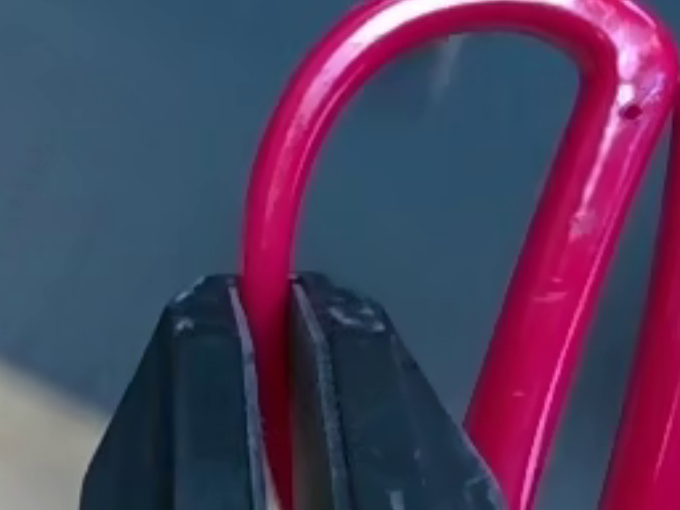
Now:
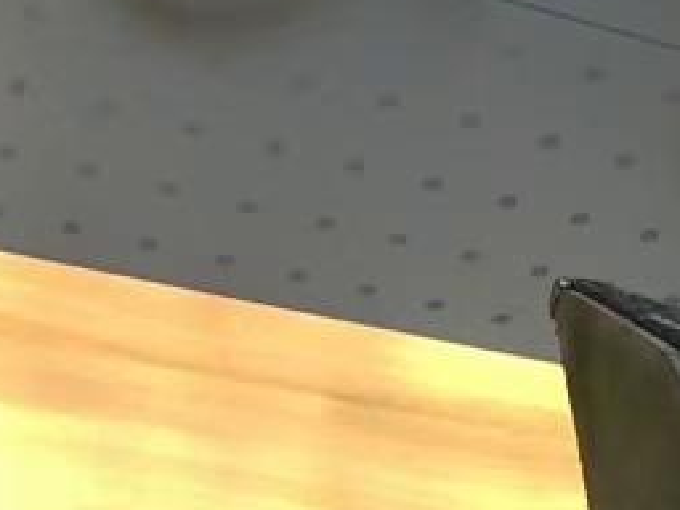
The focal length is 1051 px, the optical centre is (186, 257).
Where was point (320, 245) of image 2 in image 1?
hidden
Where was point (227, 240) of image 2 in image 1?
[96, 361]
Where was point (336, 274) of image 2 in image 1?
hidden
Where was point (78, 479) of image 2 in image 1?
out of view
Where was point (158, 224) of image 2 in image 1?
[37, 329]
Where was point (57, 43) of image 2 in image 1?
out of view
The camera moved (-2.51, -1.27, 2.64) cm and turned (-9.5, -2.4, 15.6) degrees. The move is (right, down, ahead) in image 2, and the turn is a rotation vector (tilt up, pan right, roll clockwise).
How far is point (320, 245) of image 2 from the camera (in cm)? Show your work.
Same point in image 1: hidden, so can't triangulate
Estimated depth ≈ 32.4 cm
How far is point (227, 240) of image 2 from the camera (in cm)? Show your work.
Same point in image 1: (96, 361)
Lens distortion: small
Corrected for the turn = (96, 361) rotated by (9.5, 2.4, -15.6) degrees = (148, 203)
Disparity in x = 148 − 227 = -79 px
Pixels from centre = 148 − 186 = -38 px
Depth = (focal length × move right − pixels from centre × move ahead) / disparity = (1051 × (-2.51) − (-38) × 2.64) / (-79) = (-2638.01 − (-100.32)) / (-79) = -2537.69 / (-79) = 32.1 cm
